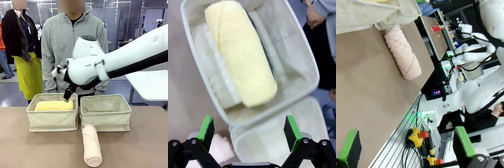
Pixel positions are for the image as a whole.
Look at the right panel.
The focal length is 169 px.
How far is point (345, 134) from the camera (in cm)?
33.6
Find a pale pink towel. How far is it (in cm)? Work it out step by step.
Pixel: (402, 51)
Edge pixels: (390, 29), (414, 78)
Size in the image = √((414 − 390)² + (78 − 29)²) = 55 px
Real size ≈ 20.9 cm
Distance = focal length × real size ÷ size in the image = 169 × 20.9 ÷ 55 = 64.2 cm
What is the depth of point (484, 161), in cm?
8.6
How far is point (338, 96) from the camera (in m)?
0.355
